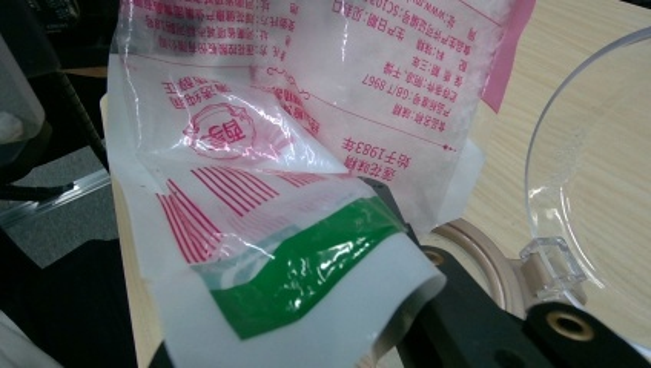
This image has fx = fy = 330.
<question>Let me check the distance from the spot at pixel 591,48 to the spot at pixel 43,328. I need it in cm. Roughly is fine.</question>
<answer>62</answer>
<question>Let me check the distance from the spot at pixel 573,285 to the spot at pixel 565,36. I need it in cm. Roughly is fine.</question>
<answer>30</answer>
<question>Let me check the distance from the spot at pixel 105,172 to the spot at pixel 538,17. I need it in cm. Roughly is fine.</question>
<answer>146</answer>
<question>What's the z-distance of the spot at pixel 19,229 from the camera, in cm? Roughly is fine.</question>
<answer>119</answer>
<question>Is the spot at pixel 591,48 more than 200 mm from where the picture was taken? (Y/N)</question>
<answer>Y.</answer>
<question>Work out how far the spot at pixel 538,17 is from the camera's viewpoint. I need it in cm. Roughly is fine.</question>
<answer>40</answer>
